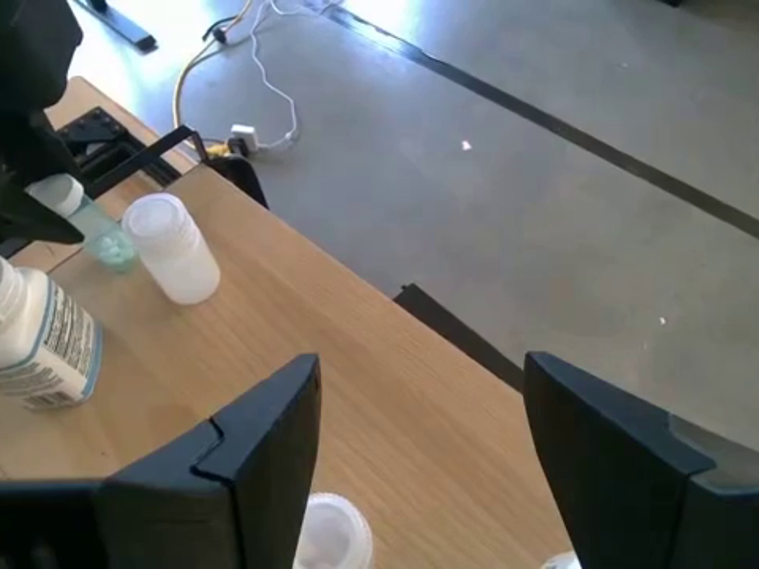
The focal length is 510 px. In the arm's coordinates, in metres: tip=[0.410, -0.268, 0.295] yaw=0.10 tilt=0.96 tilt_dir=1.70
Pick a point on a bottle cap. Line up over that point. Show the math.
Bottle cap: at (57, 190)
Spot straight below the gripper: (421, 512)
Gap right in the picture ≈ -0.187 m
Gap up in the picture ≈ 0.147 m
Picture right, in the arm's axes = (cos(yaw), sin(yaw)) = (cos(0.10), sin(0.10)) = (0.995, 0.100)
Picture up, in the arm's axes = (-sin(yaw), cos(yaw)) = (-0.100, 0.995)
Move = gap right × picture right + gap up × picture up = -0.187 × (0.995, 0.100) + 0.147 × (-0.100, 0.995) = (-0.201, 0.128) m
New position = tip + move = (0.410, -0.268) + (-0.201, 0.128) = (0.209, -0.140) m
Length of the move = √((-0.201)² + 0.128²) = 0.238 m
Lined up before the move (within 0.02 m)? 0.238 ≥ 0.02, so no
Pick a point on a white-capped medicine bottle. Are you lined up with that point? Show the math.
White-capped medicine bottle: at (18, 337)
Spot straight below the gripper: (421, 512)
Gap right in the picture ≈ -0.172 m
Gap up in the picture ≈ 0.058 m
Picture right, in the arm's axes = (cos(yaw), sin(yaw)) = (cos(0.10), sin(0.10)) = (0.995, 0.100)
Picture up, in the arm's axes = (-sin(yaw), cos(yaw)) = (-0.100, 0.995)
Move = gap right × picture right + gap up × picture up = -0.172 × (0.995, 0.100) + 0.058 × (-0.100, 0.995) = (-0.177, 0.041) m
New position = tip + move = (0.410, -0.268) + (-0.177, 0.041) = (0.233, -0.227) m
Length of the move = √((-0.177)² + 0.041²) = 0.182 m
Lined up (within 0.02 m)? 0.182 ≥ 0.02, so no
